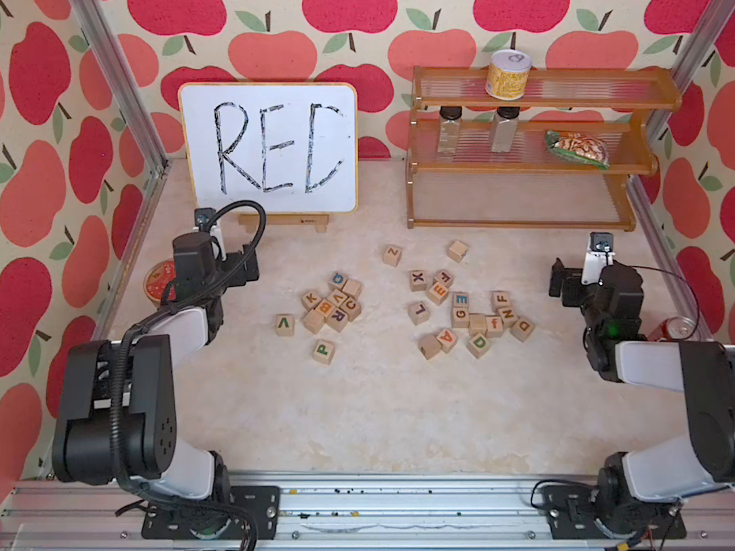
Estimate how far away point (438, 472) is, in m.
0.80
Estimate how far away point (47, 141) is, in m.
0.85
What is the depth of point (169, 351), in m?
0.50
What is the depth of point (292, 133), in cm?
98.9
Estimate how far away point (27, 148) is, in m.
0.79
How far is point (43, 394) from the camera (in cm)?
84.2
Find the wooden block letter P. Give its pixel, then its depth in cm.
(322, 351), 88.9 cm
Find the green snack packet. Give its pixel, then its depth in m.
(583, 148), 0.965 m
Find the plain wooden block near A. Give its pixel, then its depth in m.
(429, 346), 0.909 m
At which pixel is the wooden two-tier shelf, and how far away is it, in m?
(577, 120), 1.171 m
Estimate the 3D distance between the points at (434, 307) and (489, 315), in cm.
10.6
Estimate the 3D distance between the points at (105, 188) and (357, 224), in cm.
53.7
